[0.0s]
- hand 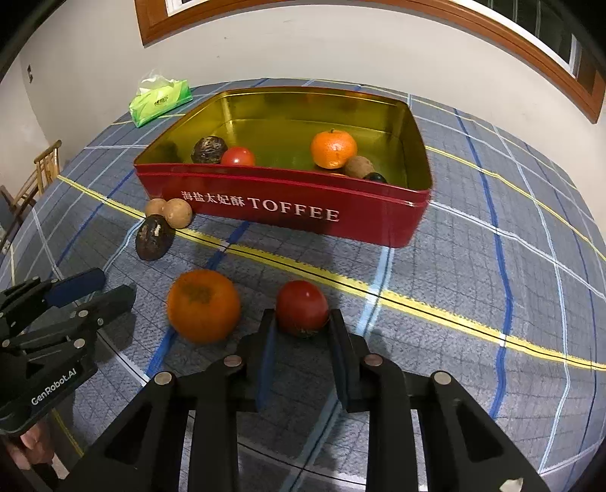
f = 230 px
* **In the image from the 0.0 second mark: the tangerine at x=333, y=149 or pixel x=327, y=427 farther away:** the tangerine at x=333, y=149
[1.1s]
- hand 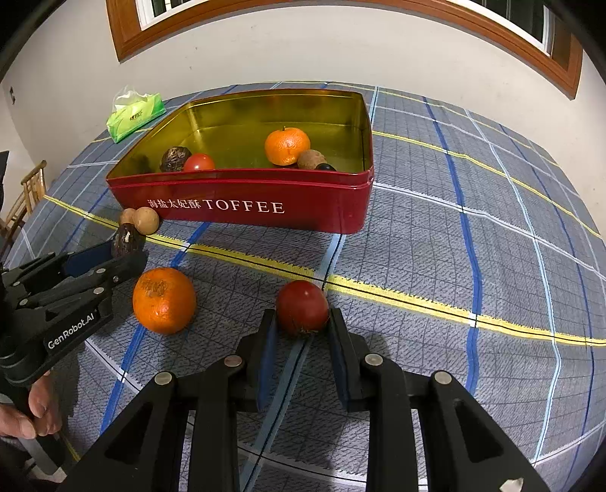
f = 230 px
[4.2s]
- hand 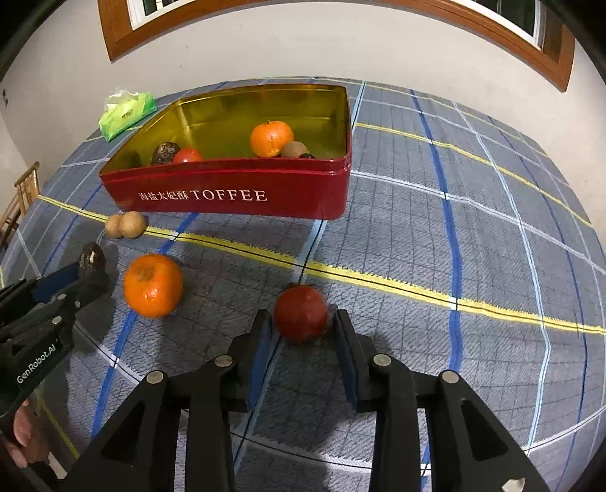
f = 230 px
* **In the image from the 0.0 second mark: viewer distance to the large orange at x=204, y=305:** 10.4 cm
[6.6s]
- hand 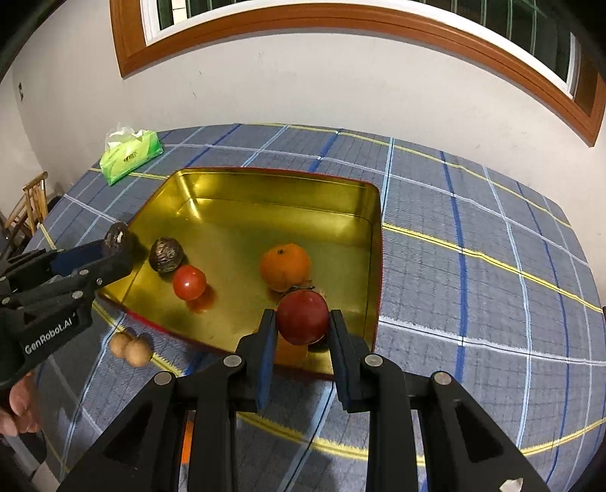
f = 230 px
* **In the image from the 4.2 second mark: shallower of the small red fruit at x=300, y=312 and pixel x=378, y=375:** pixel x=378, y=375
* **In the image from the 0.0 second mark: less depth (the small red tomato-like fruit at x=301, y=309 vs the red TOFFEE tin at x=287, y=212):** the small red tomato-like fruit
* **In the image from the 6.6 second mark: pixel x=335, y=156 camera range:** 33.4 cm
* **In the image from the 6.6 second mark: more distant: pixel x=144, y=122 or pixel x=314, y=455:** pixel x=144, y=122
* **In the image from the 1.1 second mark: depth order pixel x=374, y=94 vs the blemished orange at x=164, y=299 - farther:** pixel x=374, y=94
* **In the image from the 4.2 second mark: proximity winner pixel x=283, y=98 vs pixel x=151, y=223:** pixel x=151, y=223
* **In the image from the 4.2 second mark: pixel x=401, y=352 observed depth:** 11.6 cm
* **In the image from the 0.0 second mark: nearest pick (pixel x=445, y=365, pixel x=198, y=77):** pixel x=445, y=365
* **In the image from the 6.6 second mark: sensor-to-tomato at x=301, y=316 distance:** 10.8 cm
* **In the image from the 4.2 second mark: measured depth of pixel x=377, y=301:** 13.3 cm
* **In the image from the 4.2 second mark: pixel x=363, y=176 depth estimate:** 19.7 cm
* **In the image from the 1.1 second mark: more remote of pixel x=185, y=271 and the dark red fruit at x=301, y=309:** pixel x=185, y=271
